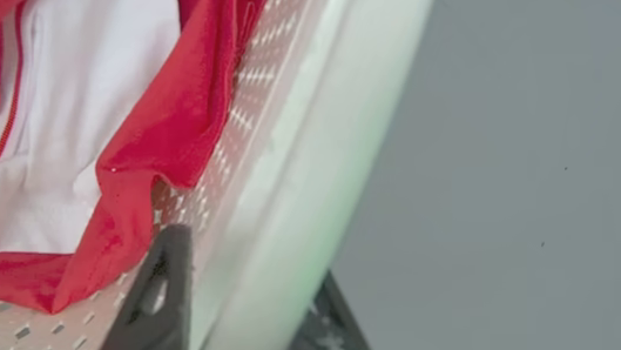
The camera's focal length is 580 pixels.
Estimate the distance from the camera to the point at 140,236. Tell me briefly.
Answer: The point at 140,236 sits about 20.3 centimeters away.
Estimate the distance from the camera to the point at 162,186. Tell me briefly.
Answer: The point at 162,186 sits about 21.6 centimeters away.
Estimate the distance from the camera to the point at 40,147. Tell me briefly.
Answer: The point at 40,147 sits about 20.7 centimeters away.
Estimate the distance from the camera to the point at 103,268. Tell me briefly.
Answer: The point at 103,268 sits about 20.6 centimeters away.
